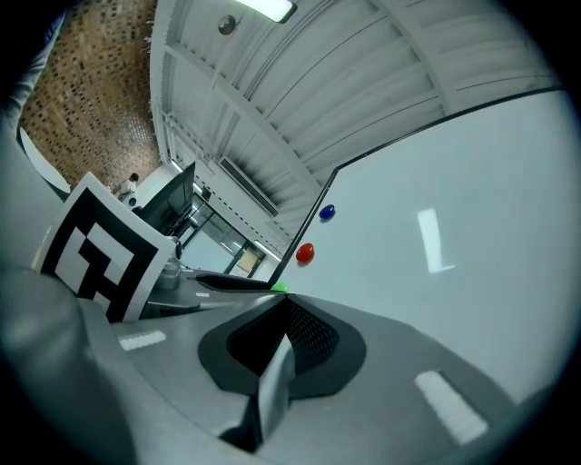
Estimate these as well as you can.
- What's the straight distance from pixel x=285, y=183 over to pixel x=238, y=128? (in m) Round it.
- Approximately 1.08 meters.
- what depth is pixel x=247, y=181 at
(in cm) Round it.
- 220 centimeters from the camera.
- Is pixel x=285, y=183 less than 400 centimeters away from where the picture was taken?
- yes
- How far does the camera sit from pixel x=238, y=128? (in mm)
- Around 1654 millimeters.
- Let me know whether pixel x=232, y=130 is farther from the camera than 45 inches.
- yes
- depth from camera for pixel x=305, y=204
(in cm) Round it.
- Estimated at 230 centimeters.
